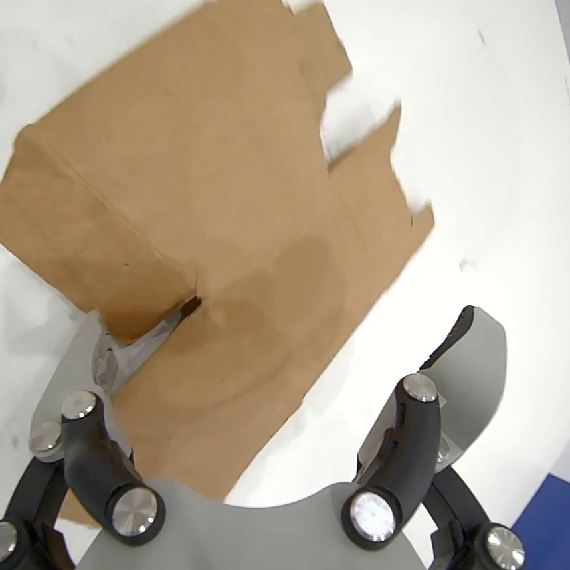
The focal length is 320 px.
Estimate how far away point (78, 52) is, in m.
0.109
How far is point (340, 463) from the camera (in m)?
0.186
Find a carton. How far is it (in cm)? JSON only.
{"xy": [232, 218], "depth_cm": 13.6}
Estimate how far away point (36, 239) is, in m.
0.107
